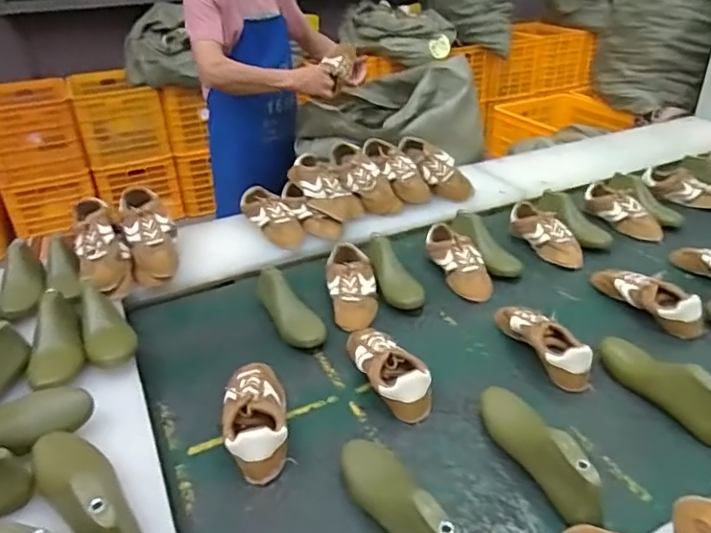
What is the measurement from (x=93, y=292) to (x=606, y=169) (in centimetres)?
141.9

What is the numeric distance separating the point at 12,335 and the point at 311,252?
0.607m

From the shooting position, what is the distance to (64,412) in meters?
0.800

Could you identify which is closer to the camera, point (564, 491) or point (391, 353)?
point (564, 491)

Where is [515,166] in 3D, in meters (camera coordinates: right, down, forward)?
(0.481, -0.301, 1.691)

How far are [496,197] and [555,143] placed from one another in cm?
58.0

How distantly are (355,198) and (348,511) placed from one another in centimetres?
80.4

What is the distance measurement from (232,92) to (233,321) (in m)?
0.810

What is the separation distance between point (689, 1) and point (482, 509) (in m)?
2.125

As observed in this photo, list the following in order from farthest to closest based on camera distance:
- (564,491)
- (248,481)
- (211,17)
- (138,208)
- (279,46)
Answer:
(279,46) > (211,17) > (138,208) > (248,481) > (564,491)

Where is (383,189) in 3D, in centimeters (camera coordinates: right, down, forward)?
(6.9, -19.0, 139.7)

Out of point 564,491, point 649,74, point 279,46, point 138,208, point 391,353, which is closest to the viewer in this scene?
point 564,491

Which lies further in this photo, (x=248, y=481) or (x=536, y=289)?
(x=536, y=289)

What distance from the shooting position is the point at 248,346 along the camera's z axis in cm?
102.0

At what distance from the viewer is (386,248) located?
3.961 ft

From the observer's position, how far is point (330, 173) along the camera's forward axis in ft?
4.567

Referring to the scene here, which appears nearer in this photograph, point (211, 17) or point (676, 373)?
point (676, 373)

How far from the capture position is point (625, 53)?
2.229 metres

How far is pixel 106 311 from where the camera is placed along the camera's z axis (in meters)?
1.005

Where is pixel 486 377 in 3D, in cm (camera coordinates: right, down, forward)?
(21.8, 18.4, 93.5)

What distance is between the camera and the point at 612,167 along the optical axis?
1.674 metres

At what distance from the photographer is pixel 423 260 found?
4.211 ft

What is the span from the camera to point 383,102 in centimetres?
201.0
